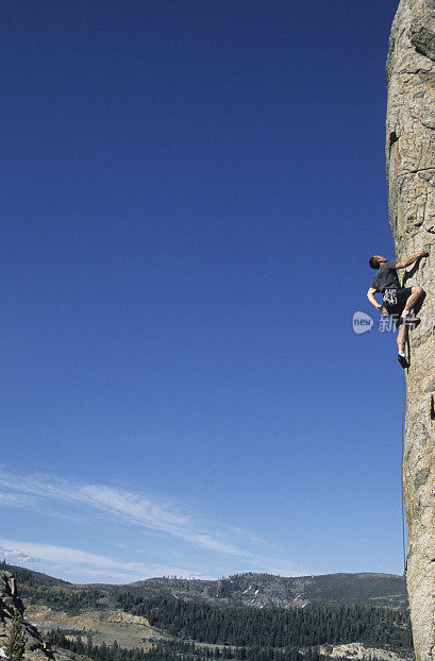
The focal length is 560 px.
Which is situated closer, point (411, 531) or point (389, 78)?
point (411, 531)

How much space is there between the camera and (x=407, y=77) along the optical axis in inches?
529

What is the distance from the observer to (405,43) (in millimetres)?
13581

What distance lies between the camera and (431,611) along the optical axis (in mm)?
10660

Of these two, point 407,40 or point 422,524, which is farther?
point 407,40

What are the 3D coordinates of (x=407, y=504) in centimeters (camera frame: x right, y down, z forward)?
(404, 369, 1183)

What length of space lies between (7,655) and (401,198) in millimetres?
71571

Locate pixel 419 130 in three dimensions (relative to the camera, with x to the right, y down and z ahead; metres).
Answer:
(4.75, -4.71, 12.96)

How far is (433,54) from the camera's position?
42.5 feet

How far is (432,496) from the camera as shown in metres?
11.1

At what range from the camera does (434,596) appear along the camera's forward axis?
419 inches

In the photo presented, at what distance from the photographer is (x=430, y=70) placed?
13032mm

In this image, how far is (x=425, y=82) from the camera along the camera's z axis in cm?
1305

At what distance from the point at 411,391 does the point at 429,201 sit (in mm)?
4334

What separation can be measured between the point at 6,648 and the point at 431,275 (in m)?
70.8

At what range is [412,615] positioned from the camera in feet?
36.8

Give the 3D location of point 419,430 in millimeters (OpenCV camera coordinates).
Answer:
(4221, 2097, 11613)

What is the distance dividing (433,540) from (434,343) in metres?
3.98

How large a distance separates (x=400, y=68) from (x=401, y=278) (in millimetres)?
5341

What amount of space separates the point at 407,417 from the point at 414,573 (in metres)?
3.17

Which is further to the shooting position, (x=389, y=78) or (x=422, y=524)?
(x=389, y=78)
